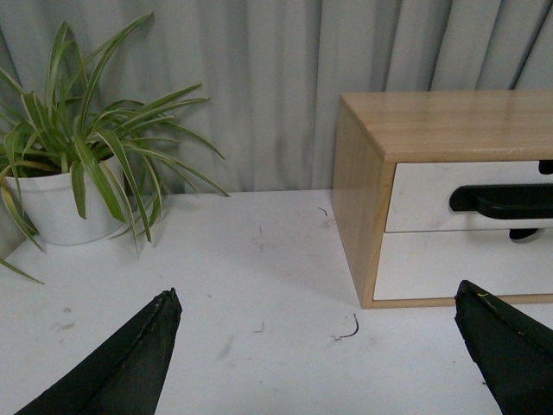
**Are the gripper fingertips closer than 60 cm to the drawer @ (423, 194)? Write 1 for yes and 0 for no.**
1

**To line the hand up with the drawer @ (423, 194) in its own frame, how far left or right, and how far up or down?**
right by 13.7 cm, down by 8.5 cm

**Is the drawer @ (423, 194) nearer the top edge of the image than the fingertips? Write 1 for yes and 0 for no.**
1

